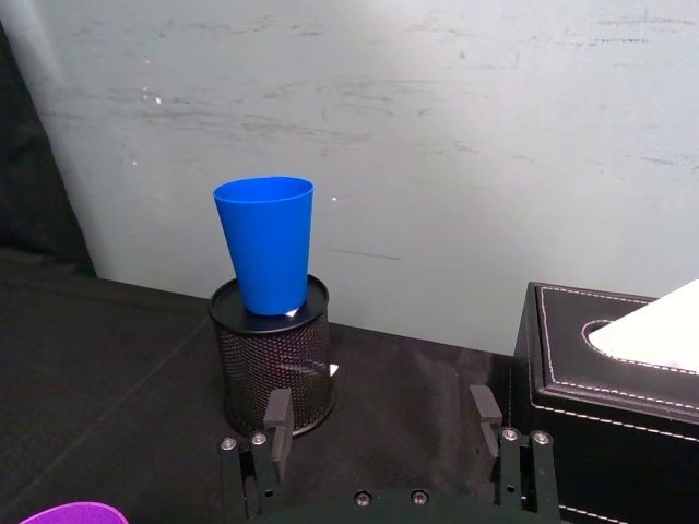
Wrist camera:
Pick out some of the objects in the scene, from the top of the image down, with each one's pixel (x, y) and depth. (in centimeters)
- blue plastic cup: [265, 223]; 25.2 cm
- white tissue: [664, 332]; 24.6 cm
- black mesh pen holder: [260, 355]; 27.8 cm
- black leather tissue box: [625, 432]; 21.8 cm

